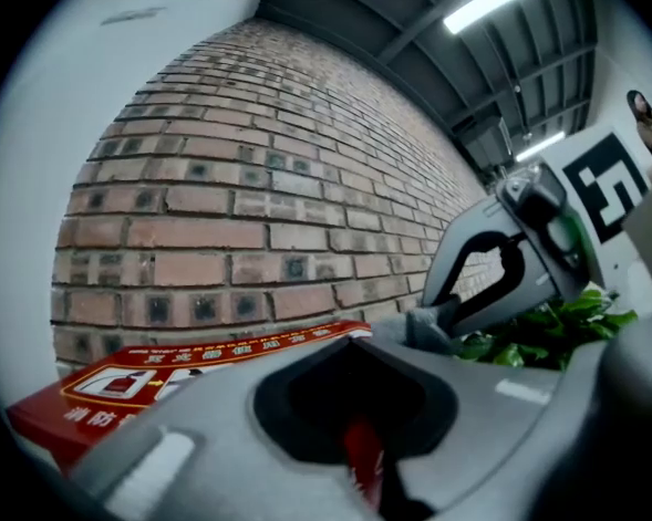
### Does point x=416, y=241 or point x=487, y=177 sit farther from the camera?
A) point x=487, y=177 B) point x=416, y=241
A

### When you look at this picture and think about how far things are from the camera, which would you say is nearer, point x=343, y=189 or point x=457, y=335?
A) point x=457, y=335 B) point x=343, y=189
A

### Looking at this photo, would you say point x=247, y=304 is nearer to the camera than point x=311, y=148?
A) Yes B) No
A

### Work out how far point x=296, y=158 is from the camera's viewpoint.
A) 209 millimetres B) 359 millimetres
B

